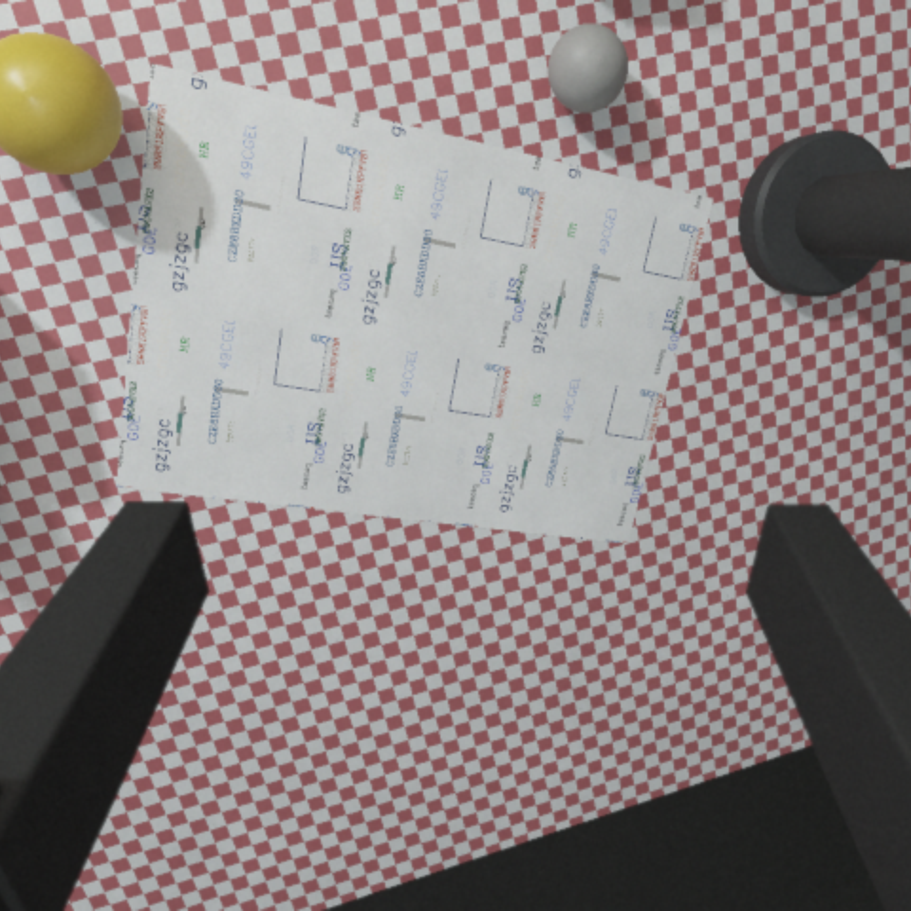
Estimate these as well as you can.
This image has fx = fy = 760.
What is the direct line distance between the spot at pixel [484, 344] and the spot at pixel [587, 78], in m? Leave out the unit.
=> 0.14
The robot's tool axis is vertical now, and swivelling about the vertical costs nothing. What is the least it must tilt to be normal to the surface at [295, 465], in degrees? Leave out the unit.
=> 0
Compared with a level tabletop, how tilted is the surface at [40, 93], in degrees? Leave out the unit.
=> 10
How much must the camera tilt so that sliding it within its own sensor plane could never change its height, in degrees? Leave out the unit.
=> 18
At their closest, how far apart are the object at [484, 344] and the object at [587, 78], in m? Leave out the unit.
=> 0.03
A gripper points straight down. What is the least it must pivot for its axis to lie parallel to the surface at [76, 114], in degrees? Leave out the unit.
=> 52
